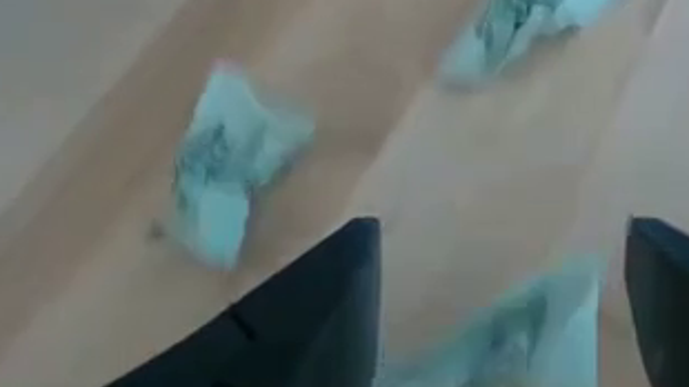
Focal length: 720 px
* **the spot at pixel (x=534, y=161) depth beyond the loose packets near (x=498, y=348):** 3.3 cm
* **the spot at pixel (x=134, y=270) z distance from camera:** 16.8 cm
* **distance between the loose packets near (x=498, y=348) and the spot at pixel (x=210, y=172):** 7.3 cm
* **depth of the spot at pixel (x=103, y=52):** 20.5 cm
* **closer one (the spot at pixel (x=327, y=1), the spot at pixel (x=141, y=259)):** the spot at pixel (x=141, y=259)
* **closest between the spot at pixel (x=165, y=359) and the spot at pixel (x=210, y=172):** the spot at pixel (x=165, y=359)
* **3D dist the spot at pixel (x=165, y=359) to the spot at pixel (x=103, y=52):** 15.4 cm
